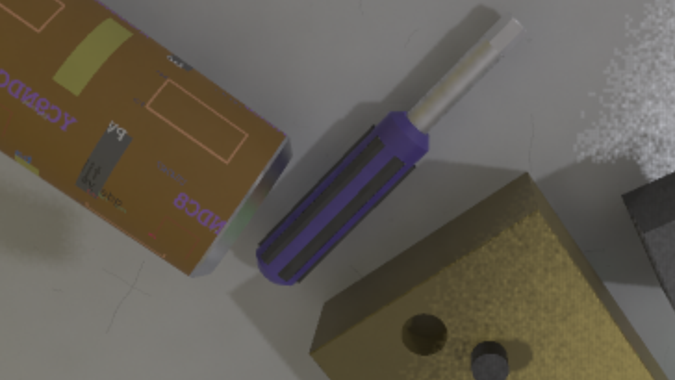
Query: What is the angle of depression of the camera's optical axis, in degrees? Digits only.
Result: 72
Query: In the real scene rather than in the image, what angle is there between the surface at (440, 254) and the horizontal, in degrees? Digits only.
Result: 90
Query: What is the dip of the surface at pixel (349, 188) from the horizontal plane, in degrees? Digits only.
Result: 9
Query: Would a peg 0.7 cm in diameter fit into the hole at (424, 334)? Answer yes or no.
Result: Yes
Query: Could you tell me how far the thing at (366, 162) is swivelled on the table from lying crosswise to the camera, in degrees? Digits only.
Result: 48
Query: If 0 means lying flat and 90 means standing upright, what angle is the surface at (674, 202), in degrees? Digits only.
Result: 90
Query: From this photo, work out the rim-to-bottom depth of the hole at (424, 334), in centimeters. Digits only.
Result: 1.3
